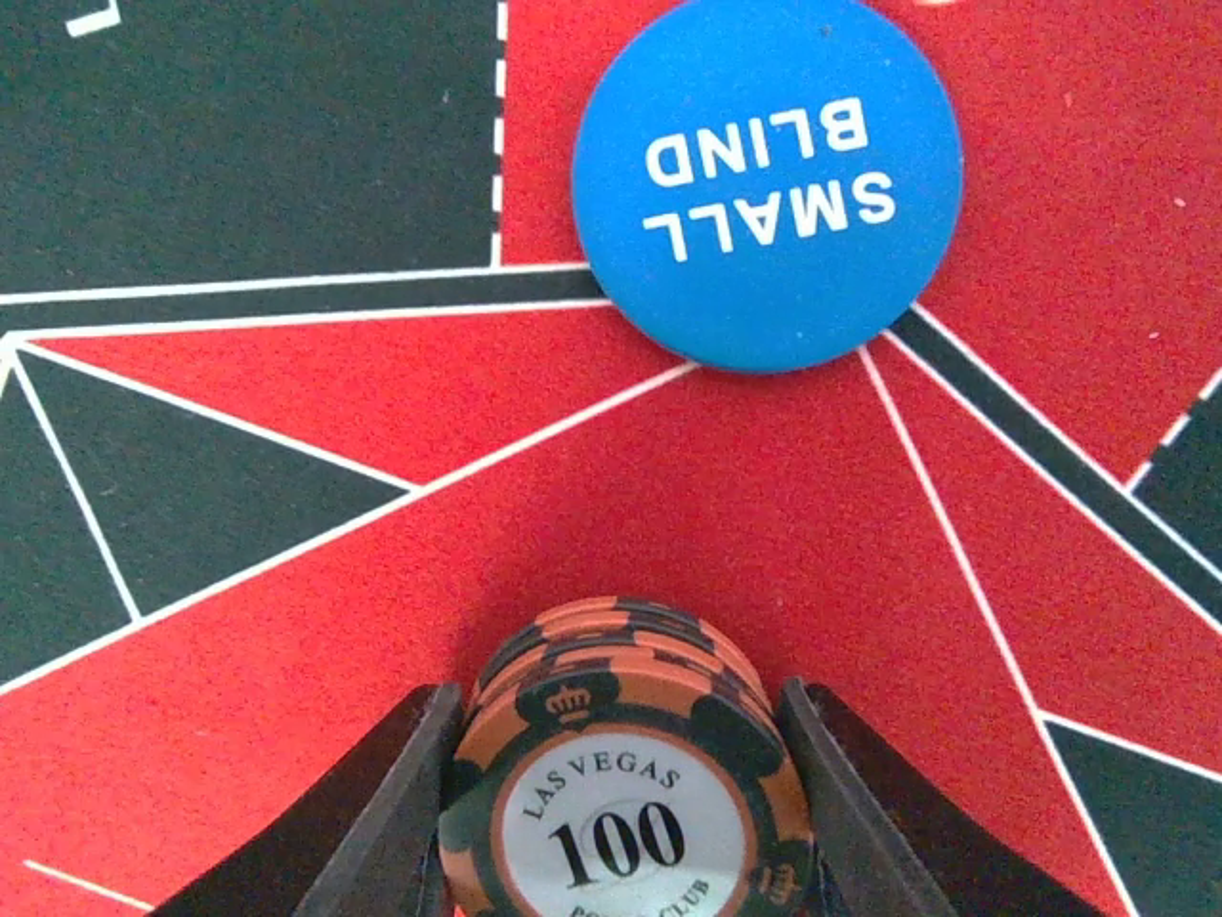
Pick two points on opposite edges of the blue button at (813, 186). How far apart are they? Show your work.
Physical size ≈ 4.9 cm
Edges: (571, 186), (961, 186)
Size in the image = 961 - 571 = 390 px
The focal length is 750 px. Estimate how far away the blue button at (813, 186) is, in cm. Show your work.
Distance = focal length * physical size / size in the image = 750 * 4.9 / 390 = 9.4 cm
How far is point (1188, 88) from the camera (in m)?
0.094
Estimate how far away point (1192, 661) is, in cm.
9.5
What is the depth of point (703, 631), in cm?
9.0
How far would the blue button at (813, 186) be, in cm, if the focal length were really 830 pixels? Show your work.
Distance = focal length * physical size / size in the image = 830 * 4.9 / 390 = 10.4 cm
